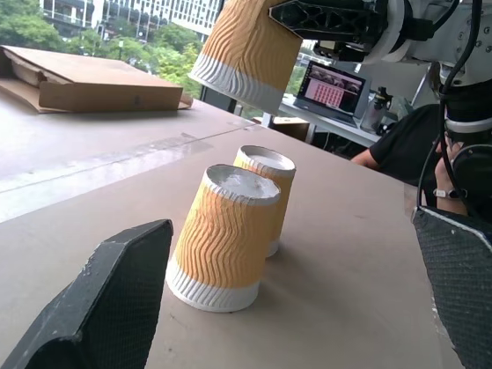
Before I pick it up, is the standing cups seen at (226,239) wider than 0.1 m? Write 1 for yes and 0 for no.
0
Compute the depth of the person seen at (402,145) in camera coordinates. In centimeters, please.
approx. 102.1 cm
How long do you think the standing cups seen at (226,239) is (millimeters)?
approx. 101 mm
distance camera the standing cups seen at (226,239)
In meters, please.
approx. 0.223 m
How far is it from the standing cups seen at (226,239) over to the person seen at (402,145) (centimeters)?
approx. 93.2 cm
